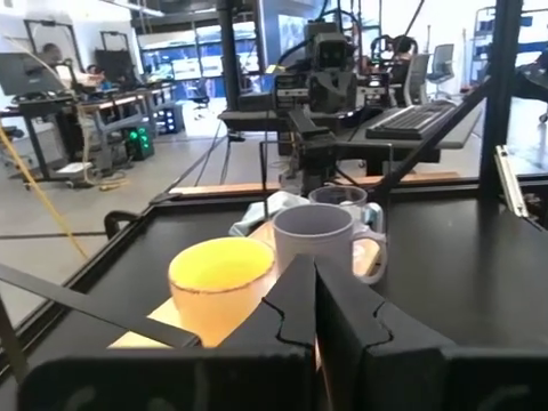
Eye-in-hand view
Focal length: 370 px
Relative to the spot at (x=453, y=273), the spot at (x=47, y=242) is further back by 230.1 centimeters.
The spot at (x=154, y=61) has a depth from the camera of 505.2 centimeters.
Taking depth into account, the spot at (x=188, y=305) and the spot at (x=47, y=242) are 304.6 centimeters apart.
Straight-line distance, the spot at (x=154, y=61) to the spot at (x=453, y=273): 533.0 centimeters.
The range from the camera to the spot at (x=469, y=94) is 73.8 centimeters.
